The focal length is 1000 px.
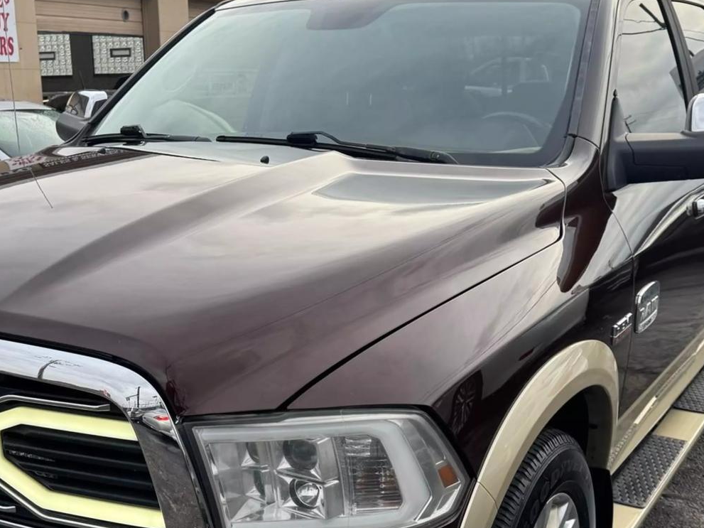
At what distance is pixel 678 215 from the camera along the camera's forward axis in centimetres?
324

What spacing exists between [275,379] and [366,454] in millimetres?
205

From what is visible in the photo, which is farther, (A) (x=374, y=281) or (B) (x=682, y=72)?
(B) (x=682, y=72)

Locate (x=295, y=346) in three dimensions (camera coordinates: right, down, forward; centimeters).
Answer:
(-10, 14, 173)

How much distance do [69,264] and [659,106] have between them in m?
2.27

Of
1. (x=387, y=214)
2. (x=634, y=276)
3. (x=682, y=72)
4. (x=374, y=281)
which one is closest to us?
(x=374, y=281)

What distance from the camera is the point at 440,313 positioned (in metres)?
1.95

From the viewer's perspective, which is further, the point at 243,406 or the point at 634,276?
the point at 634,276

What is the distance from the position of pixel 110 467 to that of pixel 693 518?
9.41 ft

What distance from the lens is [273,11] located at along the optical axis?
12.1 feet

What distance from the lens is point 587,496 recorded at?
7.98 ft

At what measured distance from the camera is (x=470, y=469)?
1830mm

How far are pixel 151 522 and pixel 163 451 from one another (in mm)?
145

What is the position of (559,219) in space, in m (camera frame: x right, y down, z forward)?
(0.50, -0.10, 2.48)

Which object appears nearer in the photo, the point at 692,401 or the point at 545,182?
the point at 545,182

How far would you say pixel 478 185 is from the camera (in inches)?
98.9

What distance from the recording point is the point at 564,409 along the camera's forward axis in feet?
7.86

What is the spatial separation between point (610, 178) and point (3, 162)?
1.74 metres

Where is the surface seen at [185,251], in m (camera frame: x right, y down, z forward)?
(-0.33, -0.02, 2.00)

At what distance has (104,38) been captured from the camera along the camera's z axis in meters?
20.0

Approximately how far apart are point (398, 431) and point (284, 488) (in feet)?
0.72

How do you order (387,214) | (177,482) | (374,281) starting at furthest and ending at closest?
1. (387,214)
2. (374,281)
3. (177,482)

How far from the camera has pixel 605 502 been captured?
2.64m
